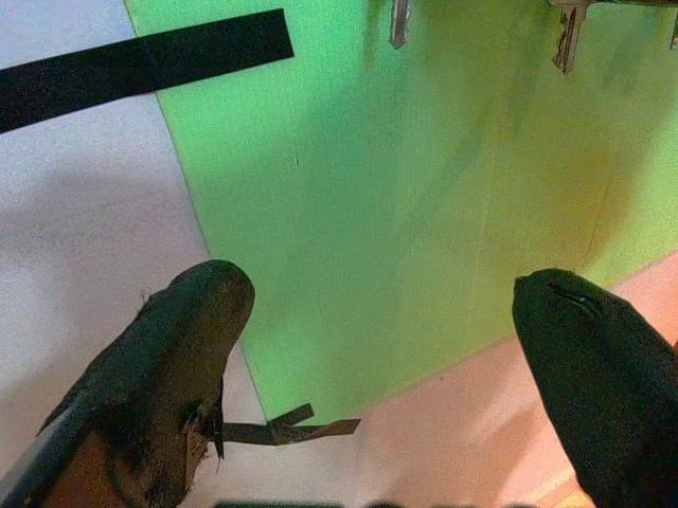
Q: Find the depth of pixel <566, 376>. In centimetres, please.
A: The camera is 7.7 cm from pixel <566, 376>.
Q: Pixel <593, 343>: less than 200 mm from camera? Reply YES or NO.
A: YES.
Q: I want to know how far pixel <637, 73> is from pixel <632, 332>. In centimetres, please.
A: Just about 25.5 cm.
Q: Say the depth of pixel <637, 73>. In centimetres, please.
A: 25.0 cm, roughly.
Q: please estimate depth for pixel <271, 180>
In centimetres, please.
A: The depth is 18.6 cm.
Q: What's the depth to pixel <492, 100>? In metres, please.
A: The camera is 0.210 m from pixel <492, 100>.
